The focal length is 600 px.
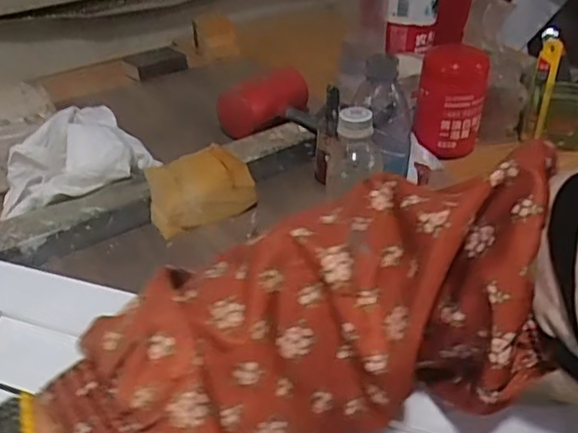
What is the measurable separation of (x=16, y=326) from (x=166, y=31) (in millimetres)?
992

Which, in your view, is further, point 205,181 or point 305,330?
point 205,181

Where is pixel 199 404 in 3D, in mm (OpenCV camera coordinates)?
(-36, 74, 232)

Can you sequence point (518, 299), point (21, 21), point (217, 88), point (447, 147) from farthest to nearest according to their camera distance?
point (21, 21), point (217, 88), point (447, 147), point (518, 299)

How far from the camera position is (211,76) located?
40.32 inches

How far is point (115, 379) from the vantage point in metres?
0.238

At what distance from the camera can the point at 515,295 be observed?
21.4 centimetres

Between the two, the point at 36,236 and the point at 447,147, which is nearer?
the point at 36,236

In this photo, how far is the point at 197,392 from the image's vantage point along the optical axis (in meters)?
0.233

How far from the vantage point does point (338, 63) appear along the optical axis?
41.69 inches

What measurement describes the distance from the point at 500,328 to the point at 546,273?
28 millimetres

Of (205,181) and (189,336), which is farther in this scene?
(205,181)

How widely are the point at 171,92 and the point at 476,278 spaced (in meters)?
0.808

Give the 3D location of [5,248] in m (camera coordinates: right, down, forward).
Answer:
(-0.302, 0.033, 0.616)

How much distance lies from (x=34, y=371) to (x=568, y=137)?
772 millimetres

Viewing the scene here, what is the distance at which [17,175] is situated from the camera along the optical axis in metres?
0.748

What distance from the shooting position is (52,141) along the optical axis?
2.406ft

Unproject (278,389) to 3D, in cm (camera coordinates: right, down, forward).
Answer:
(-0.5, 7.5, 25.5)

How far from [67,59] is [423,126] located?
817 millimetres

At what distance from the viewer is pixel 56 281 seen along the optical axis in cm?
38.9

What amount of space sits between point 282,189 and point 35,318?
1.462 ft

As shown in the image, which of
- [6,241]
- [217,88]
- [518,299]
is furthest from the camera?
[217,88]

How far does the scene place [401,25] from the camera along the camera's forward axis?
39.68 inches
